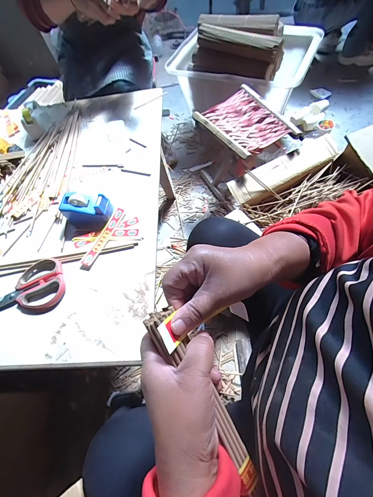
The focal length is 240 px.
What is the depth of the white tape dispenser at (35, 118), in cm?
70.7
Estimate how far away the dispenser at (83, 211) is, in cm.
51.9
